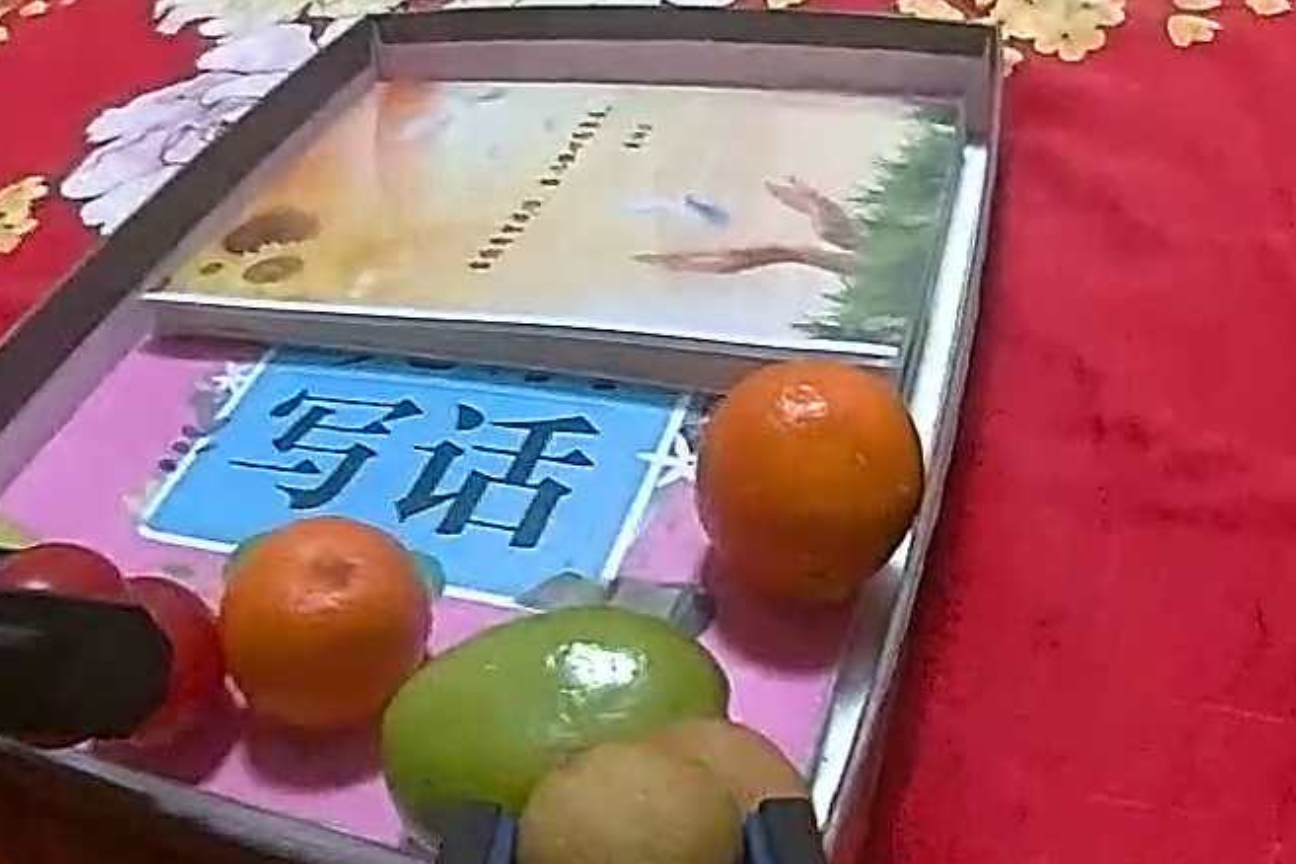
Question: Jaw opening for the orange near (809,468) (millimetres)?
Answer: 40 millimetres

Question: Which one is more distant from the lens: the orange near (809,468) or the small tan round fruit near (624,833)?
Answer: the orange

